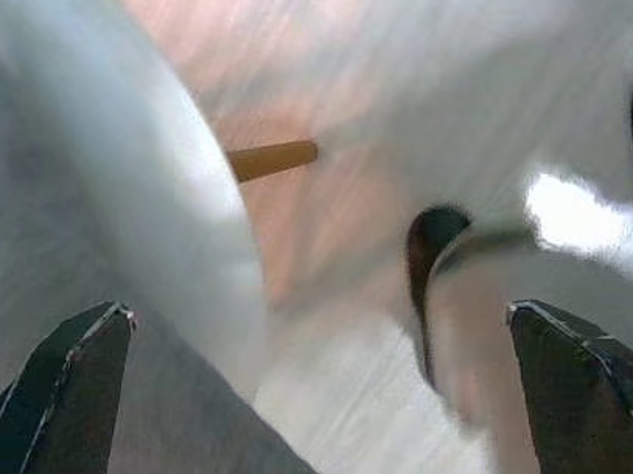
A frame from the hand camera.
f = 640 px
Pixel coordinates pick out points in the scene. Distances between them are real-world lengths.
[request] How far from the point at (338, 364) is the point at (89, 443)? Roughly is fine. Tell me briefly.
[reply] approx 54 centimetres
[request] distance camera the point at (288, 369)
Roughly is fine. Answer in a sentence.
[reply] I'd say 63 centimetres.
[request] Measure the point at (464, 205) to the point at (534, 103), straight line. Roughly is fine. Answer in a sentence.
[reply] I'd say 11 centimetres.
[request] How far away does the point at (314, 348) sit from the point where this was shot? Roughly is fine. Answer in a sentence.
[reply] I'd estimate 62 centimetres.
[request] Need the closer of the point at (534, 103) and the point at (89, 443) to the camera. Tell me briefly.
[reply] Going with the point at (89, 443).
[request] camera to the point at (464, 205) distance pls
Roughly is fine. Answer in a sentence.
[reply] I'd say 59 centimetres.
